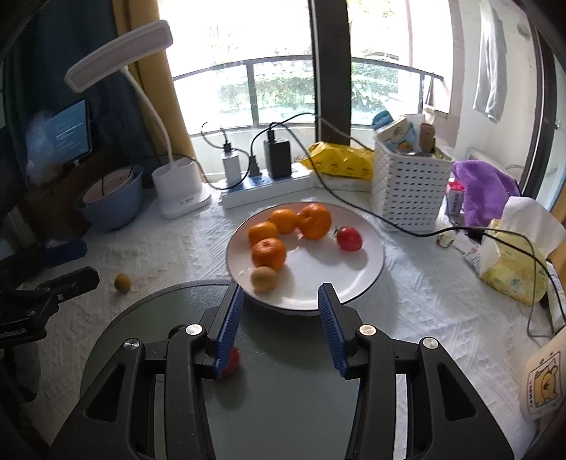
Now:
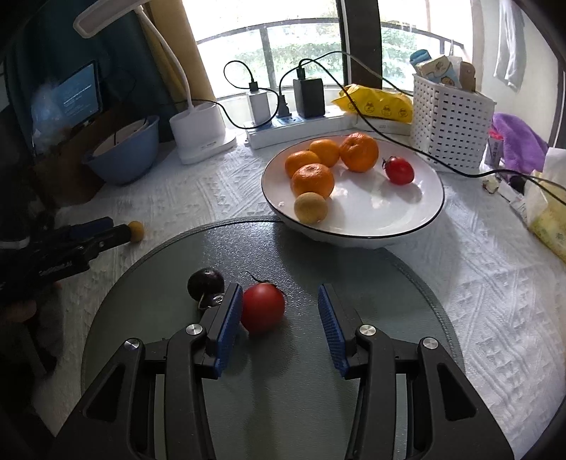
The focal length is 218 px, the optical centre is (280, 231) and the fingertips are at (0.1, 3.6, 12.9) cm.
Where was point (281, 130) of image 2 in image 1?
[250, 192]
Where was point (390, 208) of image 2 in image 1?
[335, 276]
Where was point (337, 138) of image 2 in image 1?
[296, 207]
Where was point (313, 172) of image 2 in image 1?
[267, 248]
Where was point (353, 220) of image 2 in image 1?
[301, 289]
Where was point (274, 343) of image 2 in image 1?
[234, 384]
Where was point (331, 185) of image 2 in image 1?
[283, 258]
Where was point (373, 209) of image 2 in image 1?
[320, 278]
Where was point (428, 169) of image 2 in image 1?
[376, 235]
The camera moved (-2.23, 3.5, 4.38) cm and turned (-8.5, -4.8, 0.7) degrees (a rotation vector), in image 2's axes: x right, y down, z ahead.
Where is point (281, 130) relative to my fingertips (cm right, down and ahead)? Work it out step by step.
Same point in image 1: (250, 192)
Lens distortion: too large to triangulate
Estimated depth: about 30.7 cm
Right of the camera: about 0.2 cm
Down from the camera: about -15.3 cm
From the fingertips = (right, down, depth) - fingertips = (0.2, -15.3, 30.7) - (0.1, 3.6, 12.9) = (0.1, -18.9, 17.8) cm
Between the fingers? no
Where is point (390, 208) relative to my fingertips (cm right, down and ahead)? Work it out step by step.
Same point in image 1: (335, 276)
Lens distortion: too large to triangulate
Estimated depth: about 18.1 cm
Right of the camera: about 10.0 cm
Down from the camera: about -2.0 cm
From the fingertips = (right, down, depth) - fingertips = (10.0, -2.0, 18.1) - (0.1, 3.6, 12.9) = (9.9, -5.6, 5.2) cm
Between the fingers? no
